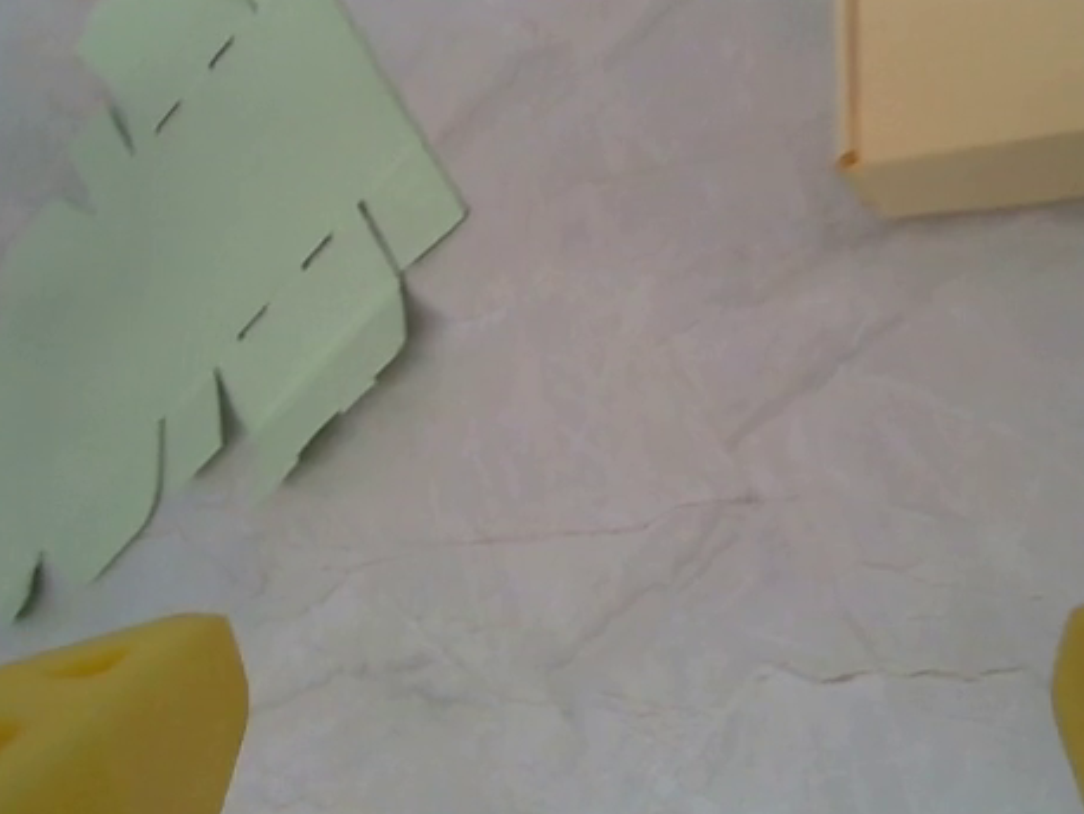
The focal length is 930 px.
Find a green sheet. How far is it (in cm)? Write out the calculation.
Position in the image: (266, 185)
Edges: (9, 613), (339, 11)
Apparent size = sqrt((339 - 9)**2 + (613 - 11)**2) = 687 px
Physical size ~ 32.4 cm
Depth = focal length * physical size / apparent size = 930 * 32.4 / 687 = 43.9 cm
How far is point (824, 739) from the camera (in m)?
0.25
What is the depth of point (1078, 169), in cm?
22.9
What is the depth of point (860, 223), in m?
0.28
